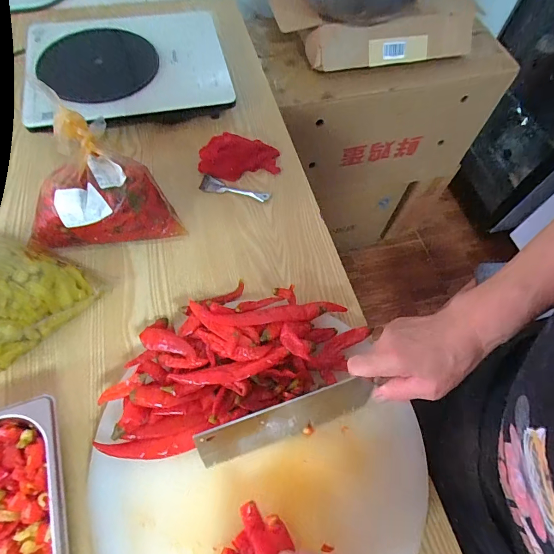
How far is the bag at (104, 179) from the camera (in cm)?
51.0
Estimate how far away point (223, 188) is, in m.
0.594
